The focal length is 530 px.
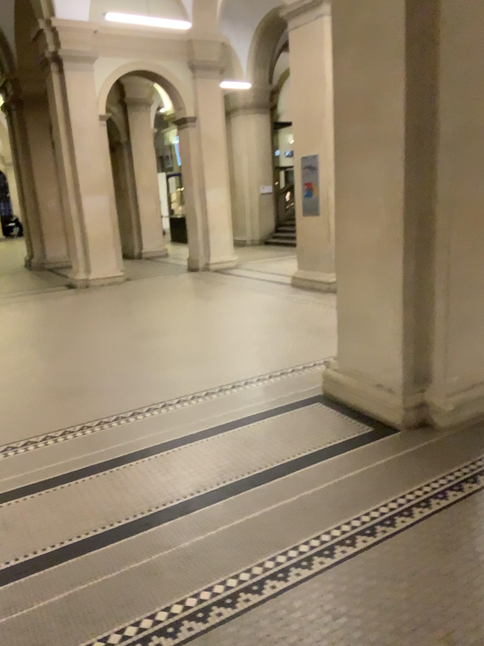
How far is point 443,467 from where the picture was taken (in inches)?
116

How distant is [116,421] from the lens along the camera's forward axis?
12.6ft

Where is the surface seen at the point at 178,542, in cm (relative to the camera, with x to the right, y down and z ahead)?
(-28, 104, 244)

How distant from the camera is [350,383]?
12.6 feet

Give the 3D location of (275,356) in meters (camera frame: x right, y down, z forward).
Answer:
(0.32, 0.38, 5.00)

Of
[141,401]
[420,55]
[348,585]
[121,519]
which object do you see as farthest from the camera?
[141,401]

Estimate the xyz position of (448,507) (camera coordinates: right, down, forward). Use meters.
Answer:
(1.01, 0.93, 2.59)

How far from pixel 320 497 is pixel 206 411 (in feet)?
4.54

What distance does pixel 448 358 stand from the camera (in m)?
3.38

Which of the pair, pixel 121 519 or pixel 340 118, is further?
pixel 340 118

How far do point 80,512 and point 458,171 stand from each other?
2.85 meters

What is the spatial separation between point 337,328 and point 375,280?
20.1 inches

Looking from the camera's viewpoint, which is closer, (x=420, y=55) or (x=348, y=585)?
(x=348, y=585)

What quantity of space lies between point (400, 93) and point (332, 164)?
68 centimetres

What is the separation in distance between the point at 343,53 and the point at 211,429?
8.65ft

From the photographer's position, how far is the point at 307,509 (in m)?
2.62

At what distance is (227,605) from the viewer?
2.03 m

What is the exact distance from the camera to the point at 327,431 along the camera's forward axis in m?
3.48

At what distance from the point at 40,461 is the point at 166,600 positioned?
1.55 meters

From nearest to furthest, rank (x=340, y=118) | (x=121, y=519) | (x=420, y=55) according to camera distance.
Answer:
1. (x=121, y=519)
2. (x=420, y=55)
3. (x=340, y=118)

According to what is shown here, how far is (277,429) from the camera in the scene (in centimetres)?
356

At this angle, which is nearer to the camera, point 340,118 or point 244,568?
point 244,568

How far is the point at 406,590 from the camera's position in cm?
206
